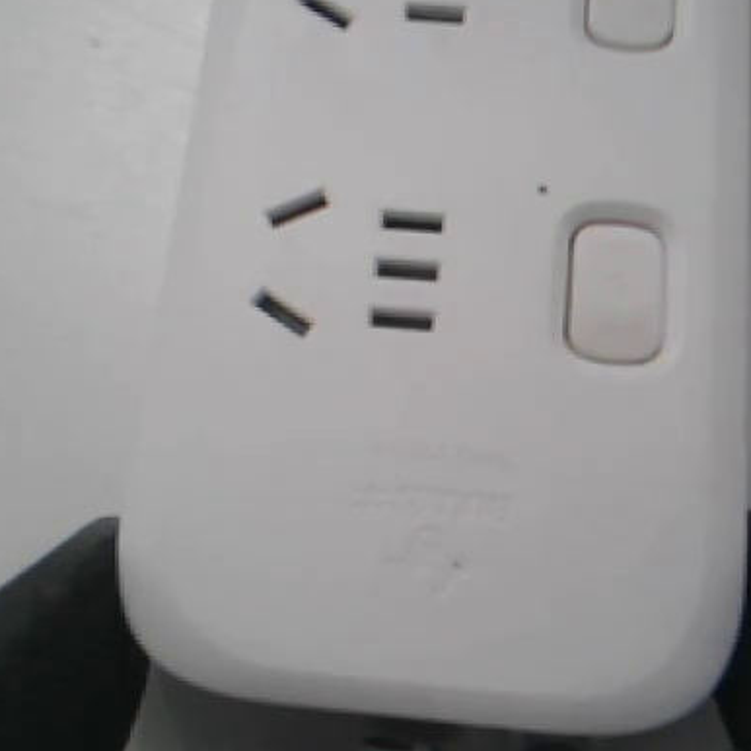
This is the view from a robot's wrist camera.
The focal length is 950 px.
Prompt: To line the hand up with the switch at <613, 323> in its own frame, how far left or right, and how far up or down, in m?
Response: You'd move 0.021m to the right and 0.036m up.

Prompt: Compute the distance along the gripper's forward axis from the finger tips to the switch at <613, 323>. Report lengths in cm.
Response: The switch at <613, 323> is 0.9cm ahead.

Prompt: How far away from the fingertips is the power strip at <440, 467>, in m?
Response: About 0.023m straight-line.

